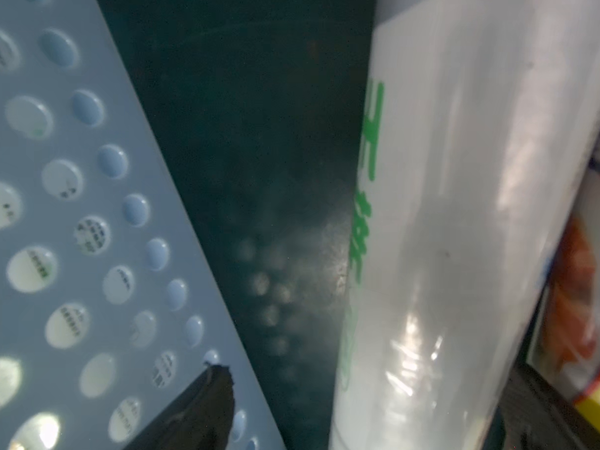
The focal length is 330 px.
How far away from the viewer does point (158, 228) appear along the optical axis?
123mm

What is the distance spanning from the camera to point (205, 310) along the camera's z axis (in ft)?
0.461

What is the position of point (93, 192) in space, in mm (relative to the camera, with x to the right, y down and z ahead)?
(-56, -9, 103)

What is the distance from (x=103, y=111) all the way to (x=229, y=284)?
73mm

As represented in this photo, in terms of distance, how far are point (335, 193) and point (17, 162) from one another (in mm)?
81

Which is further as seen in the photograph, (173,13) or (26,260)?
(173,13)

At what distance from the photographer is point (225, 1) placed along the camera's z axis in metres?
0.101

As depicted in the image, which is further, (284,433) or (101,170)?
(284,433)

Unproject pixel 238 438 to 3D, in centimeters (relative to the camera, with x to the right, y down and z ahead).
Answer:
(-2.3, 8.2, 14.9)

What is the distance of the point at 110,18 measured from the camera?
0.115m

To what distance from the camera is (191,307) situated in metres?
0.133

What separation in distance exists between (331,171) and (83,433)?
0.297ft

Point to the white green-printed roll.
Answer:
(439, 218)

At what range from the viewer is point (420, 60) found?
53 mm

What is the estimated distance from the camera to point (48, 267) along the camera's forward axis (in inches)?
3.55

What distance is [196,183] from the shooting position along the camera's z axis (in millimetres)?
131

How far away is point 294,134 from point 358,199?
0.155 feet

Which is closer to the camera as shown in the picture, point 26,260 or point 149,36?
point 26,260
